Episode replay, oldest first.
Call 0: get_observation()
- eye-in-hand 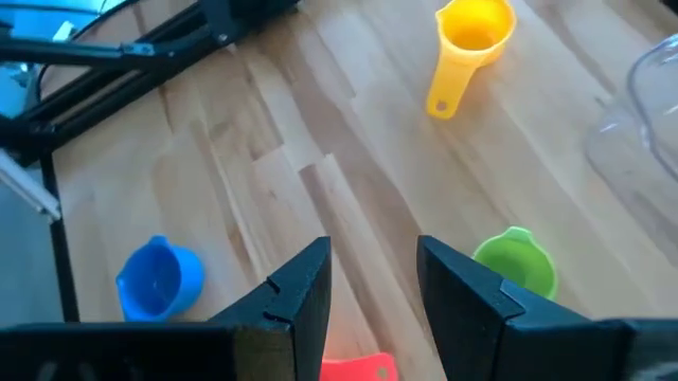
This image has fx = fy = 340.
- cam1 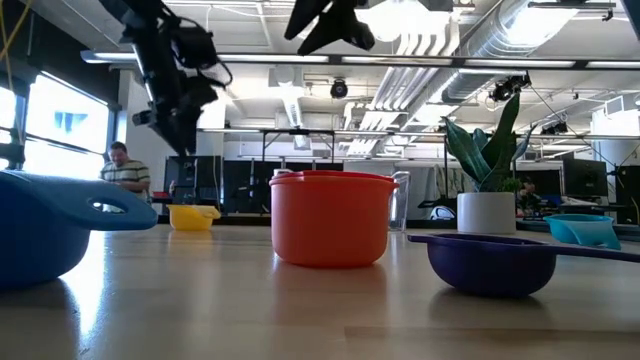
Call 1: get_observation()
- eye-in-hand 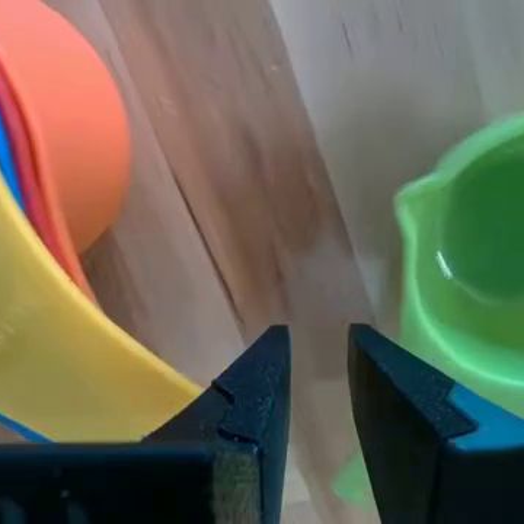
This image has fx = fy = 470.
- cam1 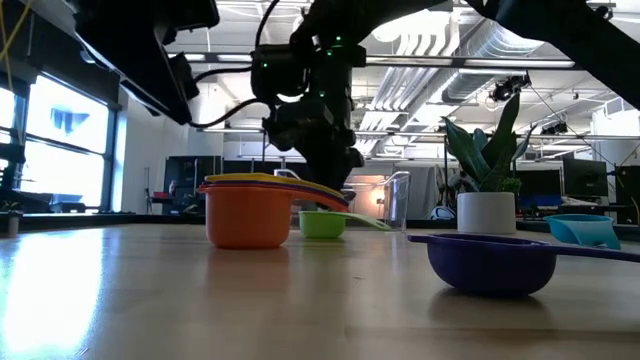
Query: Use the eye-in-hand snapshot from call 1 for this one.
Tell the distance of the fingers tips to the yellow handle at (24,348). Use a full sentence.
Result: The yellow handle at (24,348) is located 63 millimetres from the end effector's fingertips.
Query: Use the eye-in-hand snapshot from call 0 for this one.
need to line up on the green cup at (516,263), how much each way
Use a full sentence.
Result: Getting the TCP in line with the green cup at (516,263) takes 137 millimetres right and 107 millimetres down.
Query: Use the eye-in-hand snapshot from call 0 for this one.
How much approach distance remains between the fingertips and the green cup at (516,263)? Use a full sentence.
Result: The forward offset of the green cup at (516,263) from the gripper's fingertips along the gripper's pointing direction is 161 millimetres.
